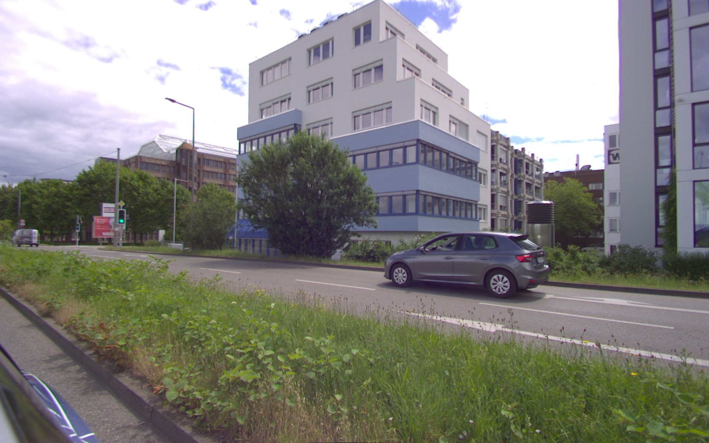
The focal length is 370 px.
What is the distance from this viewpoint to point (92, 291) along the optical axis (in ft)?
21.3

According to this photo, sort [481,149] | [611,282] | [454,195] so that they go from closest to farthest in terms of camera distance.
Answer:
[611,282], [454,195], [481,149]

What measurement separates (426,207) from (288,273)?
55.3ft

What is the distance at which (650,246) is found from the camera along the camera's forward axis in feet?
73.1

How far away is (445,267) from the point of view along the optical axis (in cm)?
874

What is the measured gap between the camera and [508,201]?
57640mm

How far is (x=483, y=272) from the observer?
821cm

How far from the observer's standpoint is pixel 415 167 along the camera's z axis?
2683 cm

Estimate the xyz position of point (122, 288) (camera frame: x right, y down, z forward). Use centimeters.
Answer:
(-404, 118, 659)

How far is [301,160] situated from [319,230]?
4111mm

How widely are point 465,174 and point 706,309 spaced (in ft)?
91.3

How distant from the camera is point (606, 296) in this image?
7.90m

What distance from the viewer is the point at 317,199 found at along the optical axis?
1707 centimetres

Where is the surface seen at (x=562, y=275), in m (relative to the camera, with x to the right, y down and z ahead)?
(4.16, 1.05, 7.17)

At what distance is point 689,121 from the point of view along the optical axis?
16.9 meters

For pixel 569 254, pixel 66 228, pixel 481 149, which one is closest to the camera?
pixel 569 254

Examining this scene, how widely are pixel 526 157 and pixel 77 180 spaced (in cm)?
7973

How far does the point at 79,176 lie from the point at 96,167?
3824 millimetres

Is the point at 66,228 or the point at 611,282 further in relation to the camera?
the point at 66,228

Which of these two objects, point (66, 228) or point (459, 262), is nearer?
point (459, 262)

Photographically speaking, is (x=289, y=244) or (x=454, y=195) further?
(x=454, y=195)

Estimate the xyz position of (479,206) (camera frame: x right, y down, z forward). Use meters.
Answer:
(13.33, -1.34, 37.77)

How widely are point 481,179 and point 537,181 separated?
39.9m
